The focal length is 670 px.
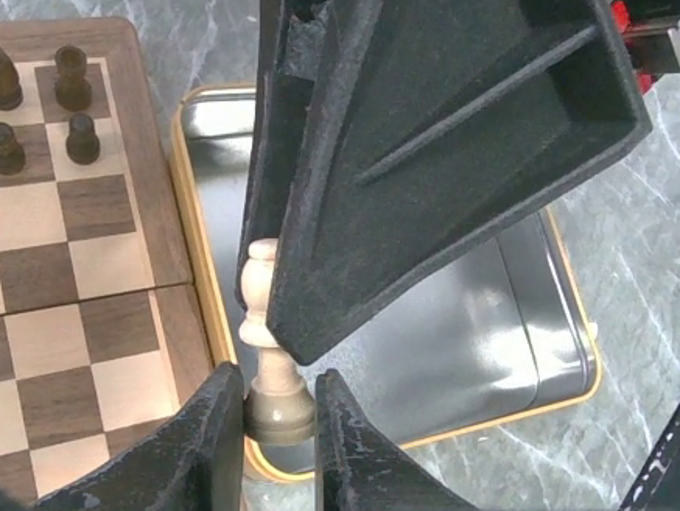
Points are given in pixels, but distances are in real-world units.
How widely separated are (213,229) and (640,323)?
27.0cm

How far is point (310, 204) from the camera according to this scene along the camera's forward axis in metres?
0.122

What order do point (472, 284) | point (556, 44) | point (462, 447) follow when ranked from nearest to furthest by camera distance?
point (556, 44), point (462, 447), point (472, 284)

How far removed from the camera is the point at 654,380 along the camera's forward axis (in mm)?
412

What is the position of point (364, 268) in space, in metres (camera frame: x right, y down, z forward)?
(0.005, 0.003, 0.130)

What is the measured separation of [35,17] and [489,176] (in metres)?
0.310

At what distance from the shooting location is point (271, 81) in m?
0.141

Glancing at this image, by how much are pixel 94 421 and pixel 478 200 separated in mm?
211

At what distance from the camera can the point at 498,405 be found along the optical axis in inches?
14.24

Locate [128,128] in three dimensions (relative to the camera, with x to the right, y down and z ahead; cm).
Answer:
(-10.2, -6.1, 32.5)

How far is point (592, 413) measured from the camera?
1.283 ft

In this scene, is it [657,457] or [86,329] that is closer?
[86,329]

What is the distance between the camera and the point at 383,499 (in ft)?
0.254

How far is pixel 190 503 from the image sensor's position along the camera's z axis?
0.077m

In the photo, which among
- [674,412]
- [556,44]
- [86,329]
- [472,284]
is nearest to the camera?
[556,44]

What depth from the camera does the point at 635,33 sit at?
0.429ft

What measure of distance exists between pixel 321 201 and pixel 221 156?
23.8 centimetres

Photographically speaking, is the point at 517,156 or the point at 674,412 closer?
the point at 517,156

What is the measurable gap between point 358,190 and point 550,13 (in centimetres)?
4.7

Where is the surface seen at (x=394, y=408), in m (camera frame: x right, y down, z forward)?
(0.028, 0.080, 0.346)

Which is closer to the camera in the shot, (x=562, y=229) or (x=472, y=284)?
(x=472, y=284)

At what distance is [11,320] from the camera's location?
0.917ft

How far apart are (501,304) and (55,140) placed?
25.1 centimetres
